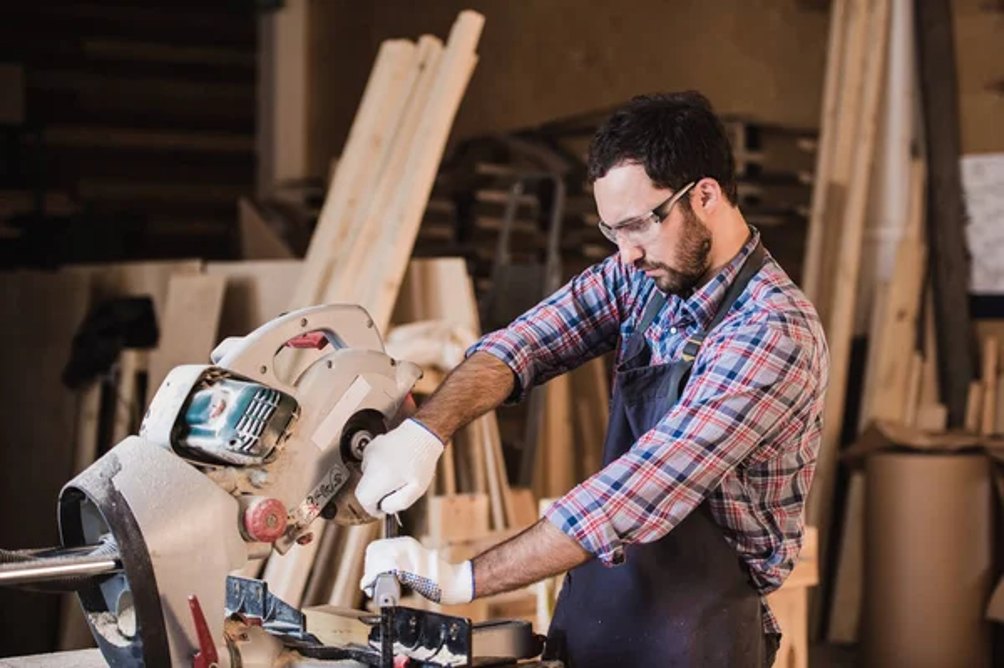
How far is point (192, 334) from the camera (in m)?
5.074
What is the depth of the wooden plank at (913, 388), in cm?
525.4
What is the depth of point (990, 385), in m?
5.172
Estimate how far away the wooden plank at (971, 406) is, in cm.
516.8
